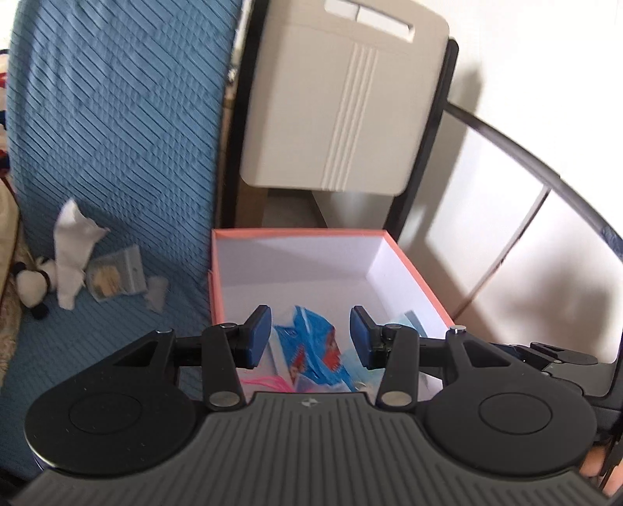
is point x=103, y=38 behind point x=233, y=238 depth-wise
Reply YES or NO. NO
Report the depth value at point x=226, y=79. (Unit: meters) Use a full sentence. The distance from the camera to point x=226, y=79 is 0.307 metres.
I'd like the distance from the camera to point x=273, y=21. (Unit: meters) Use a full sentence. The distance from the camera to point x=273, y=21 is 0.283 metres.
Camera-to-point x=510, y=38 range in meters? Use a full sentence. Point x=510, y=38 is at a depth of 0.363 metres.
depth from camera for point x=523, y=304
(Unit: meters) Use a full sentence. The camera sees point x=523, y=304 at a depth of 0.388 metres.
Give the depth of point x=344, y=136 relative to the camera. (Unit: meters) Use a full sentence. Point x=344, y=136 appears at a camera distance of 0.412 metres.
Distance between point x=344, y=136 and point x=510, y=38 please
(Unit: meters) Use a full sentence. The segment joining point x=344, y=136 and point x=510, y=38 has a length of 0.430 metres.
